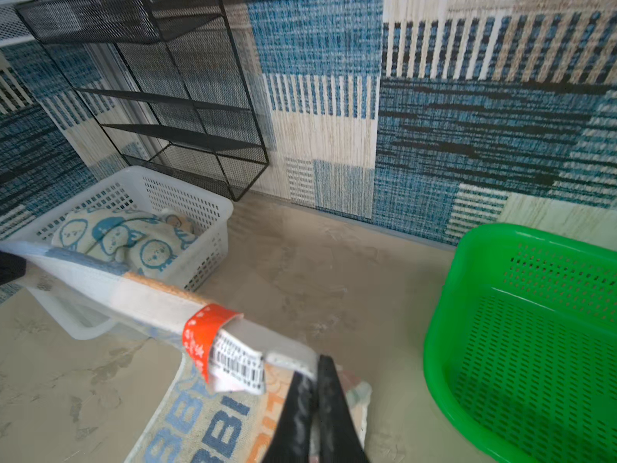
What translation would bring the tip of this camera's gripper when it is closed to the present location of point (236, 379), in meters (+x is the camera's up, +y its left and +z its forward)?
(-0.001, 0.028, 0.002)

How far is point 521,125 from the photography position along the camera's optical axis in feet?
1.08

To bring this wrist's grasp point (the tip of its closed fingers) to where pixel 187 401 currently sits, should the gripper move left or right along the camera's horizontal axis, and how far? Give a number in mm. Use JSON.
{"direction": "left", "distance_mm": 160}

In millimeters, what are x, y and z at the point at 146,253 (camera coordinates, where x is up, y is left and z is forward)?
(-33, 258, 423)

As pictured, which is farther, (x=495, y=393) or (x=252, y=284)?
(x=252, y=284)

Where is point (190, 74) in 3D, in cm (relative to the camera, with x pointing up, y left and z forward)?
(30.5, 24.3, 54.2)

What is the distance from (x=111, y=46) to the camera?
0.57m

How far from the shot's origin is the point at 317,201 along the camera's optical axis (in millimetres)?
590

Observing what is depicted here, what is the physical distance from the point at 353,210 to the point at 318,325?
0.25 m

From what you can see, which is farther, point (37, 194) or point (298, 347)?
point (37, 194)

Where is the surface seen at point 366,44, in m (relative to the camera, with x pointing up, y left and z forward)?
(0.243, -0.081, 0.358)

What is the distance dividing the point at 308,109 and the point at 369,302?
32.9cm

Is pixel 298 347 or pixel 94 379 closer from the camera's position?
pixel 298 347

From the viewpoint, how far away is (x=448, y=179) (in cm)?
42.2

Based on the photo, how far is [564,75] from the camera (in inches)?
11.12

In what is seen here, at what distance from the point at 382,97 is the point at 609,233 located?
36.6 centimetres

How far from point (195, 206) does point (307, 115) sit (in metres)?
0.27

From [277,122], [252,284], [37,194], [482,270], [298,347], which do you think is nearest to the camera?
[298,347]

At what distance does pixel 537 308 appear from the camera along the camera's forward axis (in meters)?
0.36

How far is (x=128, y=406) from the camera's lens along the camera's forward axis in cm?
35.7

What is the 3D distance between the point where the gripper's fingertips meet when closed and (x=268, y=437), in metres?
0.28

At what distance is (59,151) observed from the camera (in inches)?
23.37

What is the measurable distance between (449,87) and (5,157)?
0.81m

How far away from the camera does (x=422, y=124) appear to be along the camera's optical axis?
15.26 inches

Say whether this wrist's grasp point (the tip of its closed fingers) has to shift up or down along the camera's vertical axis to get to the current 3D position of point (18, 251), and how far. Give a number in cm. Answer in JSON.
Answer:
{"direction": "up", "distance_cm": 3.7}

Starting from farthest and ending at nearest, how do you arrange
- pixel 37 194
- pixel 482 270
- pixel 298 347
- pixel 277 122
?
pixel 37 194 > pixel 277 122 > pixel 482 270 > pixel 298 347

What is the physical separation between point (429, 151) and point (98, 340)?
1.975ft
